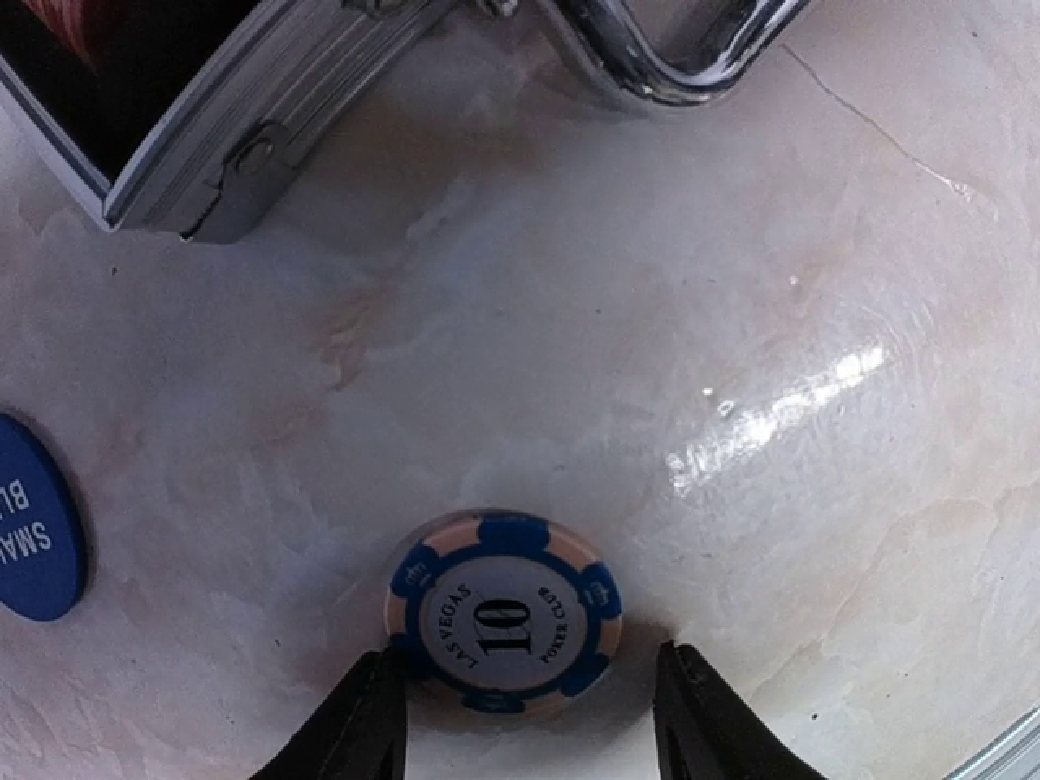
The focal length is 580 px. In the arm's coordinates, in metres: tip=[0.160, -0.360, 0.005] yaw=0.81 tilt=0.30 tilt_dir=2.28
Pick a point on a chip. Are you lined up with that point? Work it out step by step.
Chip: pixel (504, 605)
Going straight down, the gripper lands at: (528, 675)
Gap right in the picture ≈ -0.004 m
Gap up in the picture ≈ 0.016 m
Picture right, in the arm's axes = (cos(yaw), sin(yaw)) = (cos(0.81), sin(0.81)) = (0.689, 0.724)
Picture up, in the arm's axes = (-sin(yaw), cos(yaw)) = (-0.724, 0.689)
Move = gap right × picture right + gap up × picture up = -0.004 × (0.689, 0.724) + 0.016 × (-0.724, 0.689) = (-0.014, 0.008) m
Target = tip + move = (0.160, -0.360) + (-0.014, 0.008) = (0.146, -0.352) m
Distance to move = √((-0.014)² + 0.008²) = 0.016 m
Lined up (within 0.02 m)? 0.016 < 0.02, so yes
